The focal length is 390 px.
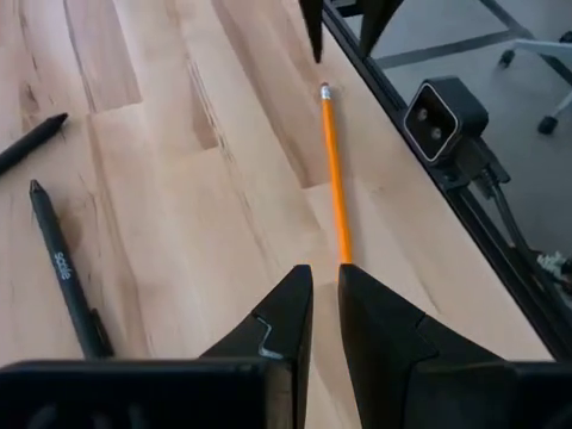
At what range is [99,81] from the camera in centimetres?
31.8

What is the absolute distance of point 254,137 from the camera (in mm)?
296

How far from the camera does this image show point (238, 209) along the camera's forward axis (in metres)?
0.264

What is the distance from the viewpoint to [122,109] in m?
0.305

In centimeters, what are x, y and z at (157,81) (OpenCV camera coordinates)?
(-10.5, -10.9, 32.1)

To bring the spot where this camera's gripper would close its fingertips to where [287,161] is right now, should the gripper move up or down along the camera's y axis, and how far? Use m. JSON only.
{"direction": "up", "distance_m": 0.059}

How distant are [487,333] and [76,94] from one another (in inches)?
13.49

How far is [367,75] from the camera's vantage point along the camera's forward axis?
33.8 cm

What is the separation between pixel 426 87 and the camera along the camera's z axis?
10.21 inches

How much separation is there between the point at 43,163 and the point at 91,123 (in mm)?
46

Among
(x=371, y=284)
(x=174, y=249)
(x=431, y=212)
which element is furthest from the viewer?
(x=431, y=212)

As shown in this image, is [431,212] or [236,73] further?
[236,73]

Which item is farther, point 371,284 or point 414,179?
point 414,179

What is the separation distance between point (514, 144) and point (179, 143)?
1443mm

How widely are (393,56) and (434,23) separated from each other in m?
0.337

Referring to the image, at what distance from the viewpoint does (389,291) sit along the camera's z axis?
0.086 meters

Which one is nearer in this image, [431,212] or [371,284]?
[371,284]

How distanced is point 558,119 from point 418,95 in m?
1.558

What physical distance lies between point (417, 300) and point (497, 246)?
0.071m

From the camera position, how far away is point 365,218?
26.5 cm

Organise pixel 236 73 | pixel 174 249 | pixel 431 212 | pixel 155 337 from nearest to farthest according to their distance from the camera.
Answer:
pixel 155 337 < pixel 174 249 < pixel 431 212 < pixel 236 73

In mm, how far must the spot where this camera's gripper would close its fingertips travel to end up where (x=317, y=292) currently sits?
131

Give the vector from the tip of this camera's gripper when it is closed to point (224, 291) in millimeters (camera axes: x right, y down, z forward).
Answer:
(-50, 26, 126)

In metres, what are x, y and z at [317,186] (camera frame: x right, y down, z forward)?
(0.023, -0.020, 0.276)

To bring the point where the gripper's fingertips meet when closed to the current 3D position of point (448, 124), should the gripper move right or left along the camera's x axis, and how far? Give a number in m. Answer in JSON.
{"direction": "right", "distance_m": 0.094}

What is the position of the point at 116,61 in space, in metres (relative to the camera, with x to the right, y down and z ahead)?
(-0.144, -0.130, 0.332)

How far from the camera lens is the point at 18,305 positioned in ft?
0.737
